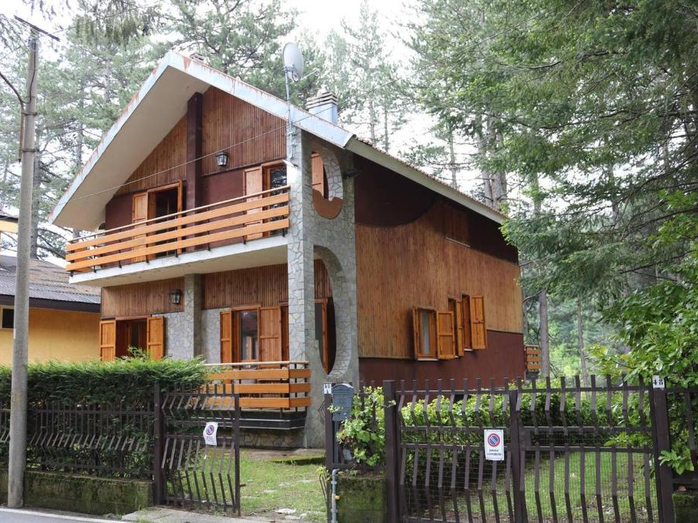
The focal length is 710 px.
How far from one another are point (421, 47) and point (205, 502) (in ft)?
81.5

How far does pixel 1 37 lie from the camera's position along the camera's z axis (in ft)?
35.5

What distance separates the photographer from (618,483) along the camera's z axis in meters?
9.81

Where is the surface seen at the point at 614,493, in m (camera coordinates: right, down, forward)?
(2.22, 1.94, 6.00)

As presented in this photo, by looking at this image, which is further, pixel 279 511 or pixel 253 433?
pixel 253 433

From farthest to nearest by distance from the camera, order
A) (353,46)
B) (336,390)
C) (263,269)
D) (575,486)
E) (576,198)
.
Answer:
(353,46), (263,269), (576,198), (575,486), (336,390)

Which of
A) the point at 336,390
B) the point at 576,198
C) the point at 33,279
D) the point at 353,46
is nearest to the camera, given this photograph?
the point at 336,390

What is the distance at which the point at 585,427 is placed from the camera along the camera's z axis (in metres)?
6.23

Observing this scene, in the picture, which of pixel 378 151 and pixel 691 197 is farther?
pixel 378 151

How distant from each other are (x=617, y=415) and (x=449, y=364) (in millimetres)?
12789

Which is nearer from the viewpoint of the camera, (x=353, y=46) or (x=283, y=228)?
(x=283, y=228)

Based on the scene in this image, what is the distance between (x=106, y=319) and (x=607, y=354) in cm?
1609

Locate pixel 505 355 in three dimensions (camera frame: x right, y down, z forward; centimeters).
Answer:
(506, 305, 2317)

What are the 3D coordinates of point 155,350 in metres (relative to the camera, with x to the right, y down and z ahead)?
(-4.98, 2.29, 18.29)

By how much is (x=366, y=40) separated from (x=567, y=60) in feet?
92.3

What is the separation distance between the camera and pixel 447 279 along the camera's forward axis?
20.1 meters

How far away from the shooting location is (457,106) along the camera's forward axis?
16666mm

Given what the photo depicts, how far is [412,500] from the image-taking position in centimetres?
731

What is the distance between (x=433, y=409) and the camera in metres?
7.49

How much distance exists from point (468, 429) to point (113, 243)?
16065 mm

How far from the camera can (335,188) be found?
1582 centimetres

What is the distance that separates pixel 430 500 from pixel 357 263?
9646 mm

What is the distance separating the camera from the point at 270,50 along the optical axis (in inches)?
1110
